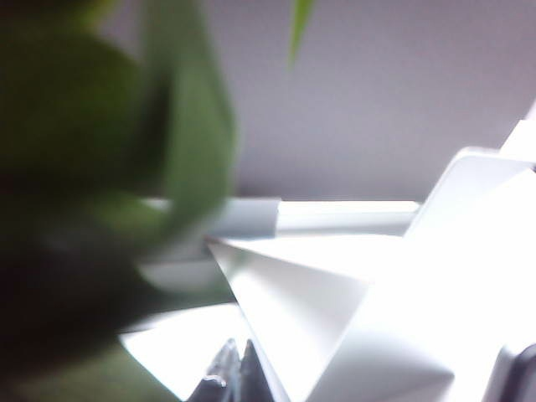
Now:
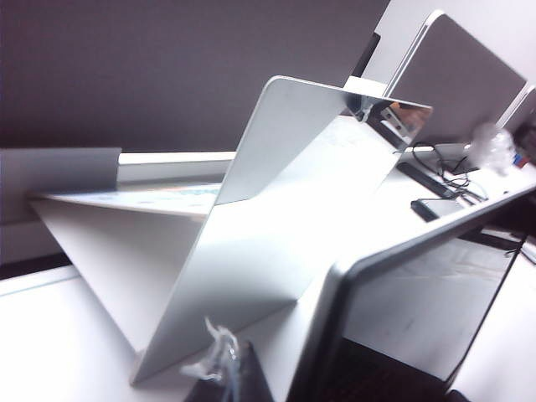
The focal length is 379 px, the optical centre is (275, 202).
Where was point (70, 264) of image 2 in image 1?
[235, 301]
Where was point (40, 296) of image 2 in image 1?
[211, 330]
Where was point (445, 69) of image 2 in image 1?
out of view
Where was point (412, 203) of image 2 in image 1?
out of view
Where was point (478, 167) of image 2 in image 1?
out of view
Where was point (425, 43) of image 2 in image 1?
out of view
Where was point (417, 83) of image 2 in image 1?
out of view
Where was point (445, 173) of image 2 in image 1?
out of view
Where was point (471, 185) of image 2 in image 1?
out of view
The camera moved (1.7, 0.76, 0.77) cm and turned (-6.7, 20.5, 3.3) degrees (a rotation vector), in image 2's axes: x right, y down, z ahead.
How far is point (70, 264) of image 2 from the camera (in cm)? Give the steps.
Match in image 1: (235, 301)
Lens distortion: small
Corrected for the turn = (235, 301) rotated by (6.7, -20.5, -3.3) degrees = (94, 269)
Parallax in x = 94 - 70 = 24 px
Pixels from centre = 94 - 275 = -181 px
Depth = (focal length · move right - pixels from centre · move ahead) / parallax = (379 · 1.7 - (-181) · 0.77) / 24 = (644.3 - (-139.37)) / 24 = 783.67 / 24 = 32.7 cm
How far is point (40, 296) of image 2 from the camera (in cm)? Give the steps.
Match in image 1: (211, 330)
Lens distortion: small
Corrected for the turn = (211, 330) rotated by (6.7, -20.5, -3.3) degrees = (68, 303)
Parallax in x = 68 - 40 = 28 px
Pixels from centre = 68 - 275 = -207 px
Depth = (focal length · move right - pixels from centre · move ahead) / parallax = (379 · 1.7 - (-207) · 0.77) / 28 = (644.3 - (-159.39)) / 28 = 803.69 / 28 = 28.7 cm
